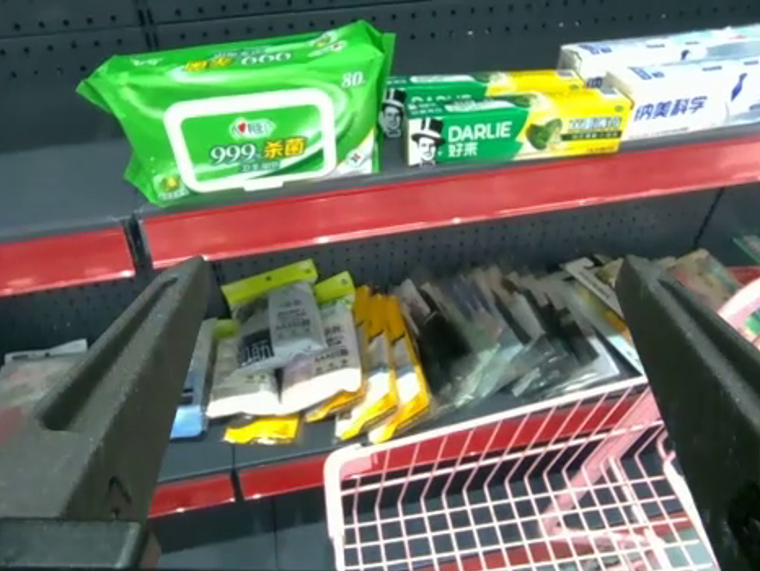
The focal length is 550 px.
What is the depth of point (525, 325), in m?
0.828
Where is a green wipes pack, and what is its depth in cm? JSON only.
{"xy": [248, 115], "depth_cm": 37.8}
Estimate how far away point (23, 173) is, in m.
0.484
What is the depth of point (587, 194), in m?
0.482
